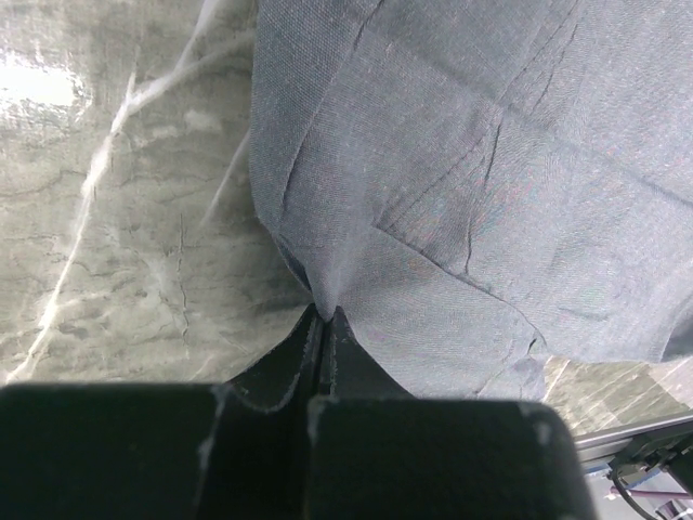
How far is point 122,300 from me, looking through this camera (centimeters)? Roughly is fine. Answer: Around 13cm.
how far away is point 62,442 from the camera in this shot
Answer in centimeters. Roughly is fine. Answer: About 3cm.
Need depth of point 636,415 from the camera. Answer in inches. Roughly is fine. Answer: About 15in from the camera.
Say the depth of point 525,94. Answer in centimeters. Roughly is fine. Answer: Roughly 13cm from the viewpoint.
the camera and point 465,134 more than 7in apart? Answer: nope
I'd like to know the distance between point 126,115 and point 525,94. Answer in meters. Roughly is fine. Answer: 0.11m or so.
